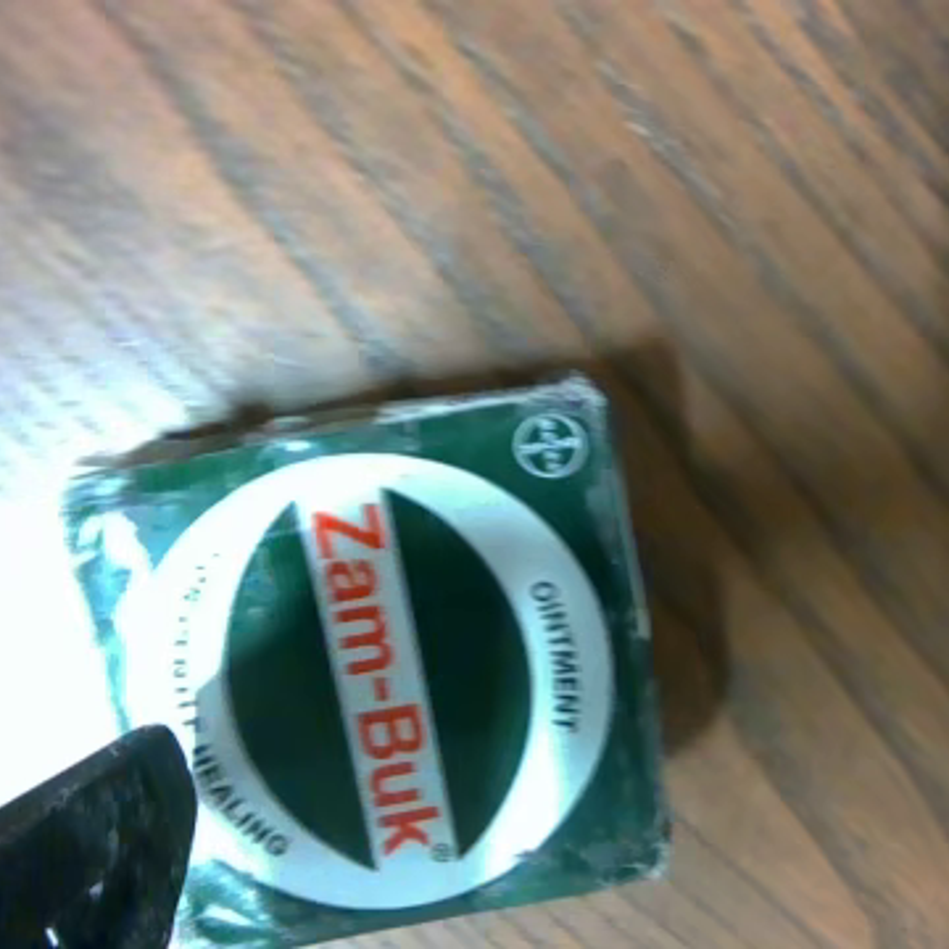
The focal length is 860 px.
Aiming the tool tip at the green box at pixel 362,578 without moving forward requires 3 cm left and 2 cm up.
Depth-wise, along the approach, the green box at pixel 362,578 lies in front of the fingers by 1 cm.
